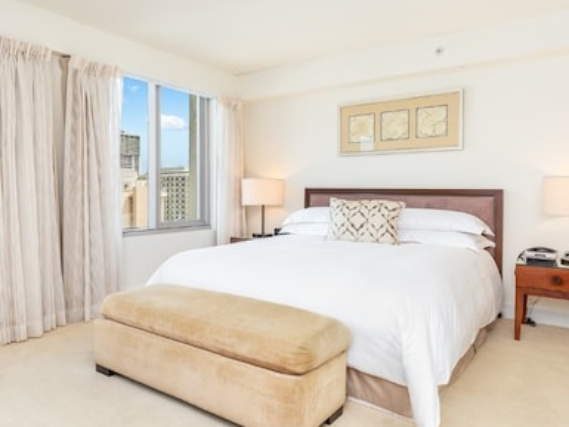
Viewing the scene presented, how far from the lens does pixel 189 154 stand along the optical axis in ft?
16.8

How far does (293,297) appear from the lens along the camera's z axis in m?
2.38

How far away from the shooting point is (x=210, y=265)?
2778 mm

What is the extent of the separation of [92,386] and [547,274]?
121 inches

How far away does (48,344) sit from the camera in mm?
3094

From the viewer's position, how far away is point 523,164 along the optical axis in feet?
12.4

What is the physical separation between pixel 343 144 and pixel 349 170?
0.29m

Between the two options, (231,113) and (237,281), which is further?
(231,113)

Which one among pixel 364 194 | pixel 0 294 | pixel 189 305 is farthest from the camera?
pixel 364 194

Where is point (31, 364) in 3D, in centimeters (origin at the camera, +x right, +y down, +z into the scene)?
(-159, 94, 276)

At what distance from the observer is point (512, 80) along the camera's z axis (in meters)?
3.78

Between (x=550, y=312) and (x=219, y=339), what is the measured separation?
298cm

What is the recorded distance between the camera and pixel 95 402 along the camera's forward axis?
2275mm

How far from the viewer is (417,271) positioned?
8.12 ft

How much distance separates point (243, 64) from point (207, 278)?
3.02 metres

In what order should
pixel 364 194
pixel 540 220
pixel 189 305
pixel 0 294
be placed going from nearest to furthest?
pixel 189 305
pixel 0 294
pixel 540 220
pixel 364 194

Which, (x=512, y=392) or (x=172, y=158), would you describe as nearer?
(x=512, y=392)

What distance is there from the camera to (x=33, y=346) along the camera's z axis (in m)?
3.07

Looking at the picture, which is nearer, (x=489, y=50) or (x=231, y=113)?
(x=489, y=50)

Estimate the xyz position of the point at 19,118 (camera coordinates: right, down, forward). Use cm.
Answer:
(-199, -71, 321)

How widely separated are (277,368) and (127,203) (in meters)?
3.01

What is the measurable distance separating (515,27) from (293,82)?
2.22 m

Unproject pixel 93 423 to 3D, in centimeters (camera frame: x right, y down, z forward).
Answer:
(-90, 98, 208)
